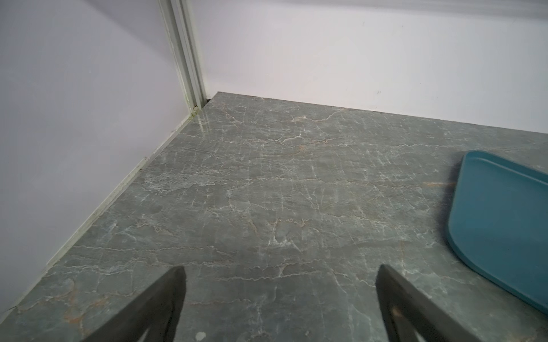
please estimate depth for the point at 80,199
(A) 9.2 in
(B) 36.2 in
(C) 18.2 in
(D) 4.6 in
(A) 9.2 in
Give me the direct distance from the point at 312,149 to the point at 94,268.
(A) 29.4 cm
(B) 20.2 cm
(A) 29.4 cm
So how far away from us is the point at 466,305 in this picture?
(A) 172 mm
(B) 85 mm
(A) 172 mm
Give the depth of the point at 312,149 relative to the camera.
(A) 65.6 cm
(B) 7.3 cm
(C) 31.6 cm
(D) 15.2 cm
(C) 31.6 cm
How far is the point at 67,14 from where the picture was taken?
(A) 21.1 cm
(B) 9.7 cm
(A) 21.1 cm
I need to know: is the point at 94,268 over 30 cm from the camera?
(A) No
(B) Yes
(A) No
